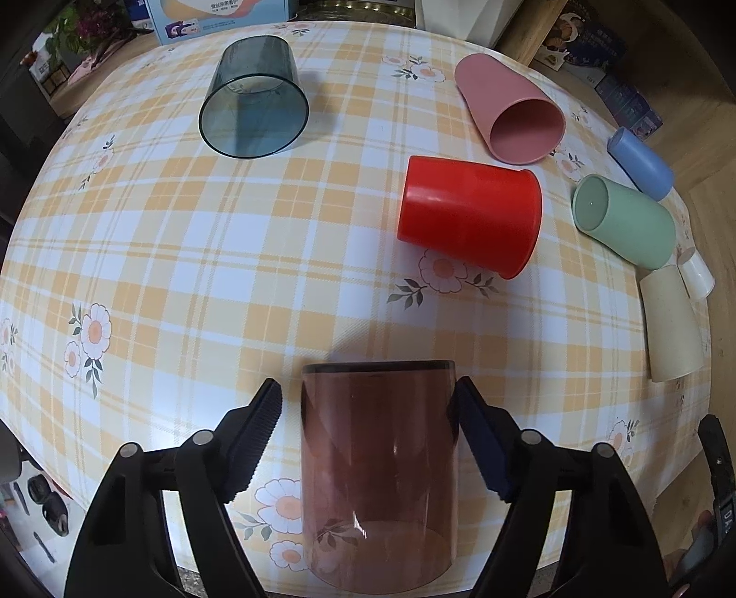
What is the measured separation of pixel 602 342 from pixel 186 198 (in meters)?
0.335

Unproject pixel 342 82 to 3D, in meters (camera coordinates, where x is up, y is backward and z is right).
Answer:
(0.204, -0.199, -0.022)

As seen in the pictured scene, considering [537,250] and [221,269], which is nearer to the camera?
[221,269]

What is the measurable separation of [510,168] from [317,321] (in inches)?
7.75

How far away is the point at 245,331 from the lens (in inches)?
5.67

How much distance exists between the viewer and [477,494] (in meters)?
0.137

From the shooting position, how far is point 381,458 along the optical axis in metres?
0.081

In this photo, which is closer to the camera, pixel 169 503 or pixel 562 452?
pixel 562 452

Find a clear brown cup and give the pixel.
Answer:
[380, 465]

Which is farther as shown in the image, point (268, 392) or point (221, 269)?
point (221, 269)

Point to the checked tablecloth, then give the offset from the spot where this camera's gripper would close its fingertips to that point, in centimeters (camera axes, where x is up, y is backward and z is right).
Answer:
(184, 258), offset (6.4, -1.8, -11.2)

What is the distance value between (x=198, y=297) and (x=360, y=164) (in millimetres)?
134

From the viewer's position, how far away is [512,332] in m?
0.162

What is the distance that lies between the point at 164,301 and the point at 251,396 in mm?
80

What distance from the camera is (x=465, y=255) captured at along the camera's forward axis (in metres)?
0.140

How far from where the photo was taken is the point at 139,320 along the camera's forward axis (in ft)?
0.446

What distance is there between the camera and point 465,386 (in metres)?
0.100

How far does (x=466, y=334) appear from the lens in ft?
0.519

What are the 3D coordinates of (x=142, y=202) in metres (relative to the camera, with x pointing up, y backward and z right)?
(0.077, -0.153, -0.168)
